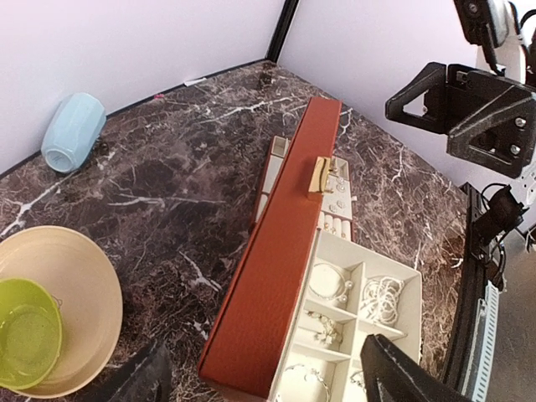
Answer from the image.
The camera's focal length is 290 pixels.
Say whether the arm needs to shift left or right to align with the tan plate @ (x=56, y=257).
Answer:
Going by the photo, left.
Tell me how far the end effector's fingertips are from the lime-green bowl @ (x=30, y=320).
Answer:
The fingertips are 28.9 cm from the lime-green bowl.
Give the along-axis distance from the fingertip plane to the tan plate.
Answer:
Approximately 16.5 cm.
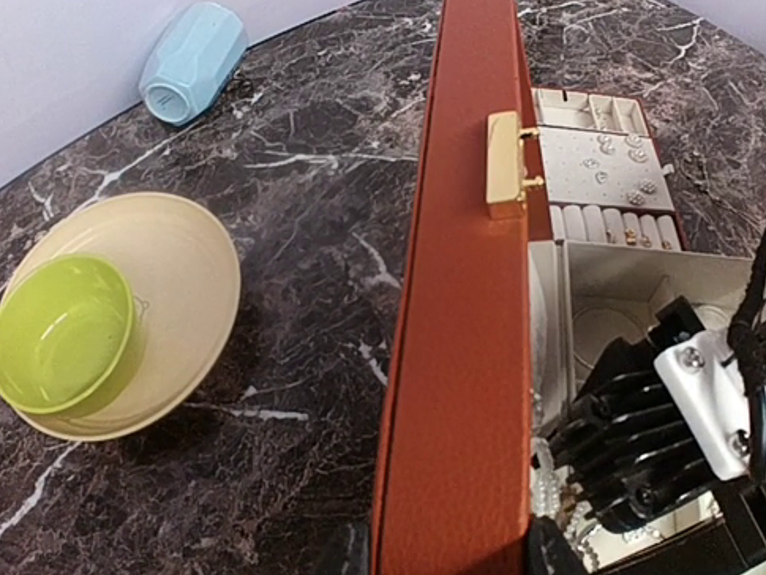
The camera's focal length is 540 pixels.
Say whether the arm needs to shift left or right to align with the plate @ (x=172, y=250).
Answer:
Going by the photo, left.
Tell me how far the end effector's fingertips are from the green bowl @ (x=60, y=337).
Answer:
The fingertips are 33.9 cm from the green bowl.
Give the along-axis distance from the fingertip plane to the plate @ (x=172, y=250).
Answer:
Approximately 27.6 cm.
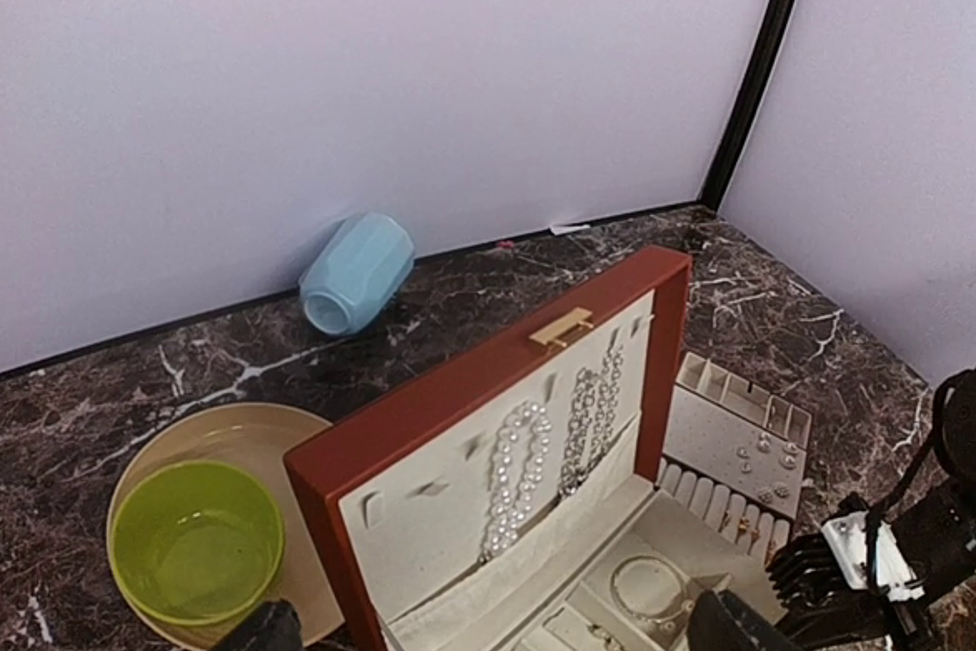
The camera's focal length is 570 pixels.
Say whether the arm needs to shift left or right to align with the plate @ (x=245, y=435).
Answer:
Going by the photo, left.
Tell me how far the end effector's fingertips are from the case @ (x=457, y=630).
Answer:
The fingertips are 20.9 cm from the case @ (x=457, y=630).
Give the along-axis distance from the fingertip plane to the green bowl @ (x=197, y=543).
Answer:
Approximately 17.9 cm.
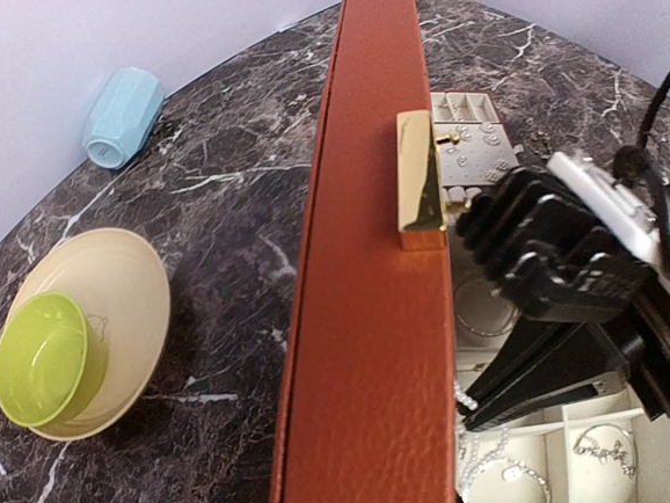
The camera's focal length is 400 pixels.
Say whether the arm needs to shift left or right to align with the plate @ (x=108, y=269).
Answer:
Going by the photo, left.
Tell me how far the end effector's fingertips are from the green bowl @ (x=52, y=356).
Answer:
The fingertips are 32.6 cm from the green bowl.
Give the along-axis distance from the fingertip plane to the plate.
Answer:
Approximately 23.7 cm.
